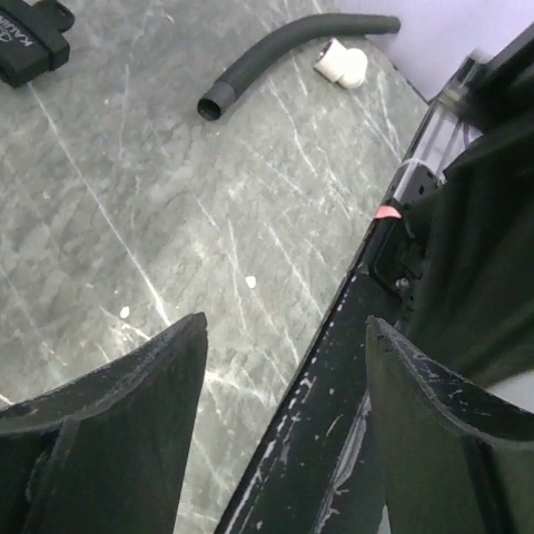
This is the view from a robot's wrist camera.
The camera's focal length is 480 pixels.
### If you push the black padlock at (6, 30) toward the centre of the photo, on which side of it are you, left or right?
Left.

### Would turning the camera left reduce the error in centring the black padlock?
Yes.

